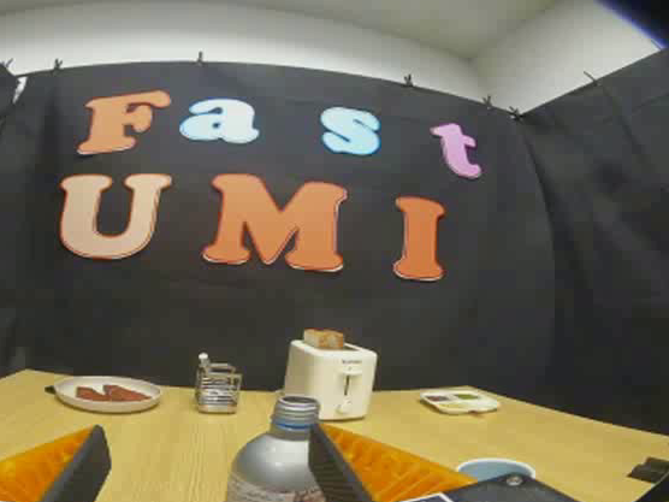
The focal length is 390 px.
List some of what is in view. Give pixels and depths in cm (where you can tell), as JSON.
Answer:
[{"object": "cup", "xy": [497, 468]}, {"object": "toaster", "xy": [331, 378], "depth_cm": 59.8}, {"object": "bottle", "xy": [271, 496], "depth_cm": 19.0}, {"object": "small wire rack", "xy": [217, 388]}, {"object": "shallow tray", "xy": [460, 401], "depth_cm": 75.6}, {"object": "plate", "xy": [108, 394], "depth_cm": 58.0}]

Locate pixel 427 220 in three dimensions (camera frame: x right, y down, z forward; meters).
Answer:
(0.233, -0.086, 0.955)

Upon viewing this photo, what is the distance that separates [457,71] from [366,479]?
1.806m

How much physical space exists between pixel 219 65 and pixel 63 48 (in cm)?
70.0

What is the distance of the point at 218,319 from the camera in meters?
0.788

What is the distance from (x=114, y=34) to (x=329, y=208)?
3.607 ft

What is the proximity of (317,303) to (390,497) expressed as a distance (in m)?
0.763

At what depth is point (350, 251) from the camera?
0.888 m

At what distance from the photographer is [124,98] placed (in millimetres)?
834

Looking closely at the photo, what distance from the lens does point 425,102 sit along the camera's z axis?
105.1 centimetres

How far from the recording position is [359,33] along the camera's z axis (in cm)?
139.9

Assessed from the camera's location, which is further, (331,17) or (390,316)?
(331,17)

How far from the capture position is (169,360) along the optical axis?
0.746 m

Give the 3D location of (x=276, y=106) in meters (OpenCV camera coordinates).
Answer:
(-0.119, -0.414, 0.924)

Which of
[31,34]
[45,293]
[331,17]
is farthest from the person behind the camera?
[331,17]

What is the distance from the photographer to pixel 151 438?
0.441 m

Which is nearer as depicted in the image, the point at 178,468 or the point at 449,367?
the point at 178,468

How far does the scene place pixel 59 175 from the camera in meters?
0.756
